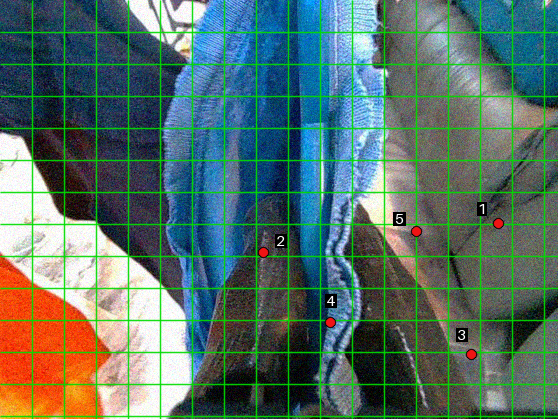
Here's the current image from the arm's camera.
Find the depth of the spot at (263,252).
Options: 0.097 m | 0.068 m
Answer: 0.068 m
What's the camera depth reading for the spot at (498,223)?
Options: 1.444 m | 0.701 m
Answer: 0.701 m
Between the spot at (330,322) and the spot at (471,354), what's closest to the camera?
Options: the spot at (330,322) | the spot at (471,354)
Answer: the spot at (330,322)
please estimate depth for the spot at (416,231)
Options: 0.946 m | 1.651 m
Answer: 0.946 m
